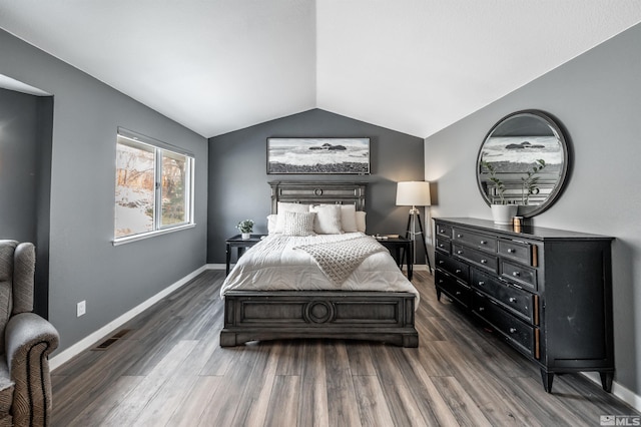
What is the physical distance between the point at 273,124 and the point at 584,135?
13.6 ft

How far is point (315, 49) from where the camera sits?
9.82ft

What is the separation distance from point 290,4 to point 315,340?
2.81 metres

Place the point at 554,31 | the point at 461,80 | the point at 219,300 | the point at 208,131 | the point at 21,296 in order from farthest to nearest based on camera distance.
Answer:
the point at 208,131 → the point at 219,300 → the point at 461,80 → the point at 554,31 → the point at 21,296

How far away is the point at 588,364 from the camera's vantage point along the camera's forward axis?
1841 millimetres

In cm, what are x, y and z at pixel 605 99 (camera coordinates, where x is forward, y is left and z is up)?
(192, -193, 77)

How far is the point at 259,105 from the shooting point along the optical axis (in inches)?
165

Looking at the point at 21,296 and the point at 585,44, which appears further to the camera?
the point at 585,44

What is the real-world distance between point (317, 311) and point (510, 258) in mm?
1603

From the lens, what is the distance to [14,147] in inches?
81.0

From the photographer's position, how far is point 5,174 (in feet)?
6.70

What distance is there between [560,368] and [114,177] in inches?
156

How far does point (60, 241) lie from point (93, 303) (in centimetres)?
67

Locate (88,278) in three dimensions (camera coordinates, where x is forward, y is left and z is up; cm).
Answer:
(247, 202, -56)

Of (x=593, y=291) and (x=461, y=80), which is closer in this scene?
(x=593, y=291)

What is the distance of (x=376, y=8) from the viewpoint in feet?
7.29

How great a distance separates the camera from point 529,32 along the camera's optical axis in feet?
6.72

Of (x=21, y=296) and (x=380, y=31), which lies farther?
(x=380, y=31)

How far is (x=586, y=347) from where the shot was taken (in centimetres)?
185

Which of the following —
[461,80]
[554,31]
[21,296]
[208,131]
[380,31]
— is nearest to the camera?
[21,296]

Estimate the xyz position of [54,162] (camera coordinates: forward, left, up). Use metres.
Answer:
(2.15, 2.01, 0.38)

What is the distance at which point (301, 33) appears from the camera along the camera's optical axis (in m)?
2.66

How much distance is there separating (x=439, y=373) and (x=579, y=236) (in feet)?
4.40
